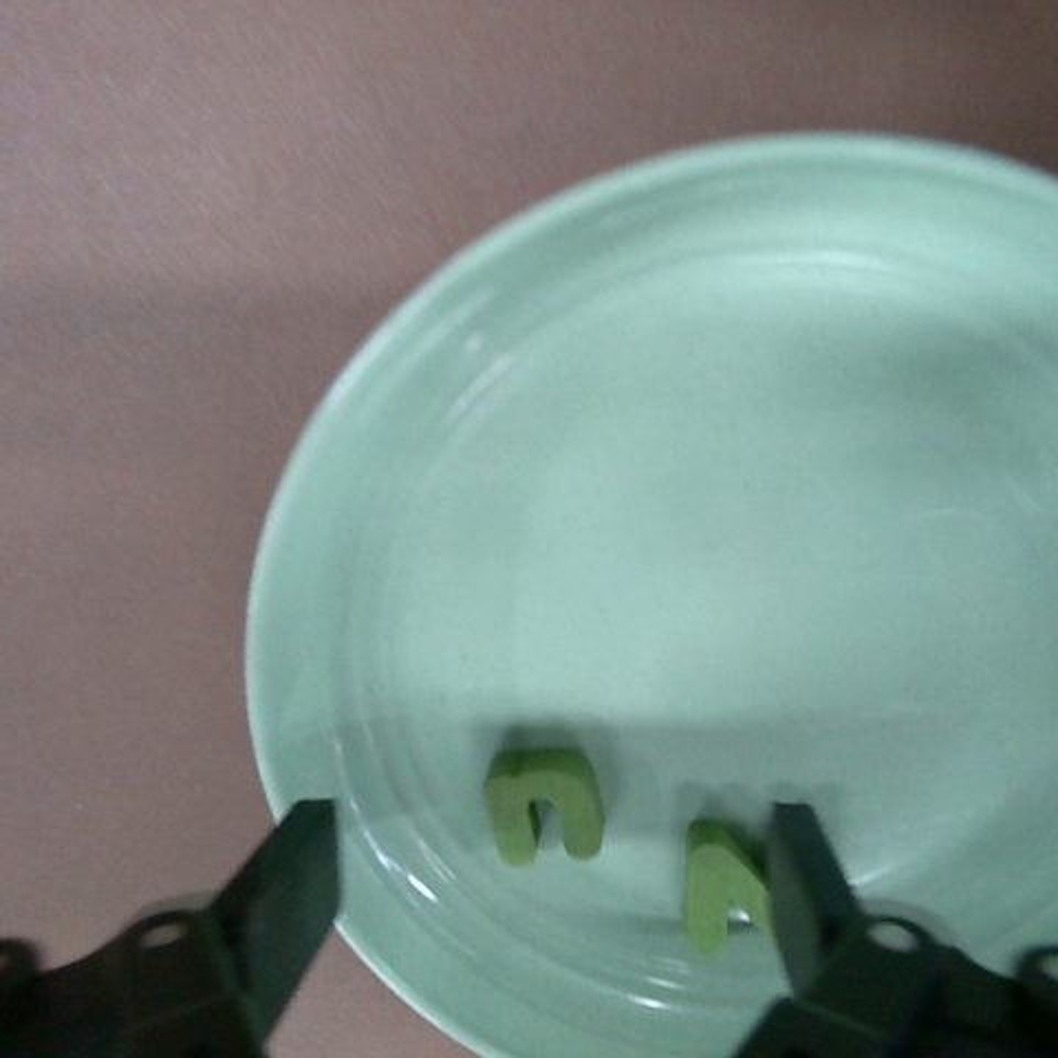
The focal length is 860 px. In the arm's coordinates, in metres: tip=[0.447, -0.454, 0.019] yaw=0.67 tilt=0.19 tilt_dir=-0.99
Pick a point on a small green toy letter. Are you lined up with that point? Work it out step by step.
Small green toy letter: at (523, 776)
Where the gripper would land: (559, 808)
Error right in the image ≈ -0.007 m
Error up in the image ≈ 0.007 m
Image right, in the arm's axes = (cos(yaw), sin(yaw)) = (cos(0.67), sin(0.67)) = (0.784, 0.621)
Image up, in the arm's axes = (-sin(yaw), cos(yaw)) = (-0.621, 0.784)
Move = error right × image right + error up × image up = -0.007 × (0.784, 0.621) + 0.007 × (-0.621, 0.784) = (-0.010, 0.001) m
New position = tip + move = (0.447, -0.454) + (-0.010, 0.001) = (0.437, -0.453) m
Length of the move = √((-0.010)² + 0.001²) = 0.010 m
Lined up (within 0.02 m)? 0.010 < 0.02, so yes
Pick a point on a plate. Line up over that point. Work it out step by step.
Plate: at (847, 474)
Where the gripper would land: (559, 808)
Error right in the image ≈ 0.058 m
Error up in the image ≈ 0.070 m
Image right, in the arm's axes = (cos(yaw), sin(yaw)) = (cos(0.67), sin(0.67)) = (0.784, 0.621)
Image up, in the arm's axes = (-sin(yaw), cos(yaw)) = (-0.621, 0.784)
Move = error right × image right + error up × image up = 0.058 × (0.784, 0.621) + 0.070 × (-0.621, 0.784) = (0.002, 0.091) m
New position = tip + move = (0.447, -0.454) + (0.002, 0.091) = (0.449, -0.363) m
Length of the move = √(0.002² + 0.091²) = 0.091 m
Lined up to begin with (within 0.02 m)? 0.091 ≥ 0.02, so no
